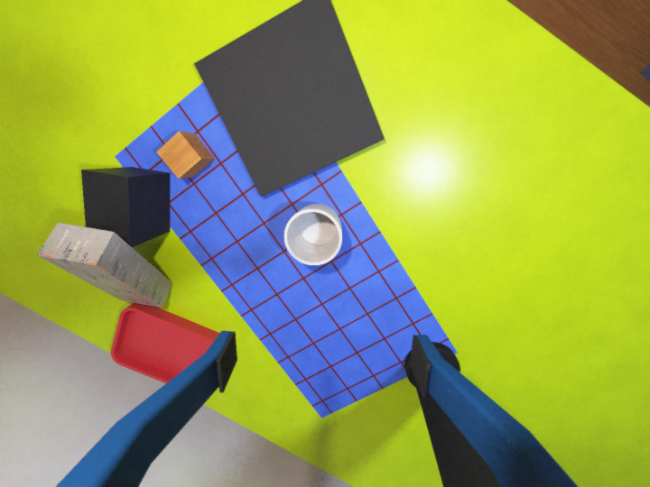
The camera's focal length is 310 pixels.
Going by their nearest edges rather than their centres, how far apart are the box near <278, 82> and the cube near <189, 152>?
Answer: 1.7 inches
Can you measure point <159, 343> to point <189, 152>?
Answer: 14.1 inches
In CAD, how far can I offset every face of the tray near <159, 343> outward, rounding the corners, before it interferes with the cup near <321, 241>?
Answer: 9.2 inches
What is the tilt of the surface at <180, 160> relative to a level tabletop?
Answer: 0°
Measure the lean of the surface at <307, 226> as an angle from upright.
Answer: 90°
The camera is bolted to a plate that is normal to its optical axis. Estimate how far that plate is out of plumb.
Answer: 74°
